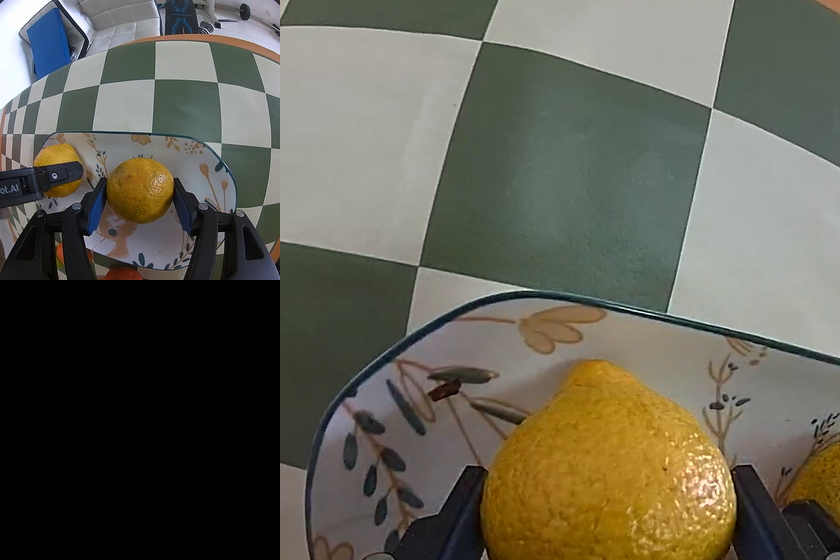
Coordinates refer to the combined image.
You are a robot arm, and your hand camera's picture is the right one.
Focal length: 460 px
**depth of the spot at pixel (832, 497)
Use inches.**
The camera is 4.4in from the spot at pixel (832, 497).

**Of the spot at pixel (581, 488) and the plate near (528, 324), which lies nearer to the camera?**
I'd say the spot at pixel (581, 488).

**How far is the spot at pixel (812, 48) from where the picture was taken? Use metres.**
The spot at pixel (812, 48) sits about 0.151m away.

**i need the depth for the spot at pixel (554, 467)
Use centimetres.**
8.5cm, roughly.

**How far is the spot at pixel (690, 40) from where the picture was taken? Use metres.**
It's 0.145m away.

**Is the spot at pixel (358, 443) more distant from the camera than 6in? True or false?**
false

